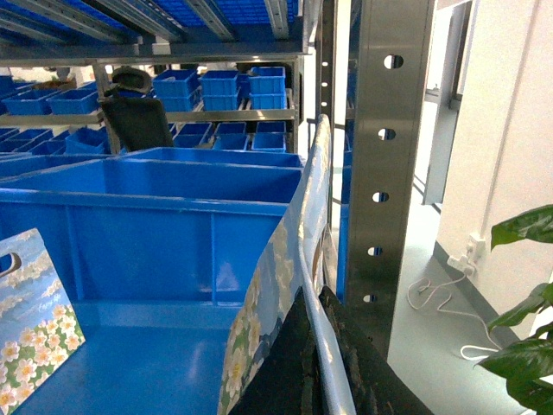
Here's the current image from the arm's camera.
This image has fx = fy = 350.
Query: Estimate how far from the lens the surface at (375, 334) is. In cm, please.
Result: 33.1 cm
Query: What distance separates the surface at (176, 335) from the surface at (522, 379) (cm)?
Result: 92.8 cm
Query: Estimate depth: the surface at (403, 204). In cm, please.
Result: 27.5 cm
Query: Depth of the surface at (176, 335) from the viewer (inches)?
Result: 18.1 in
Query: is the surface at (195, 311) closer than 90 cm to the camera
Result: Yes
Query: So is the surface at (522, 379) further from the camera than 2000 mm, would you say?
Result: No
